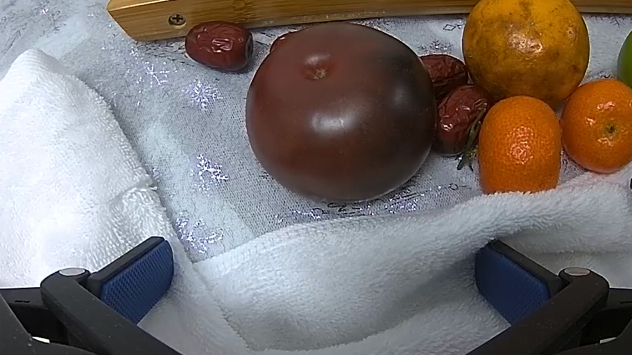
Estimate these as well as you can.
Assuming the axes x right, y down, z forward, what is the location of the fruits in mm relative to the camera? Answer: (71, -16, 162)
